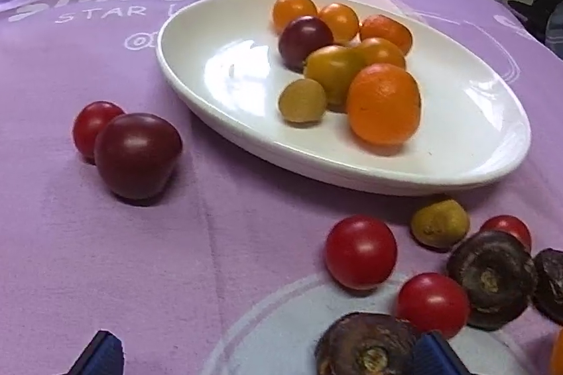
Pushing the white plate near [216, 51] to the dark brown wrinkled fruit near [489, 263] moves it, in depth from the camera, closer
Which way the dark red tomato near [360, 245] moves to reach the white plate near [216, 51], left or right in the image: left.
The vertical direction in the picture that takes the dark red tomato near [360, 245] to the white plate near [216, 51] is up.
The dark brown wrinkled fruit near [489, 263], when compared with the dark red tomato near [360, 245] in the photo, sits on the right.
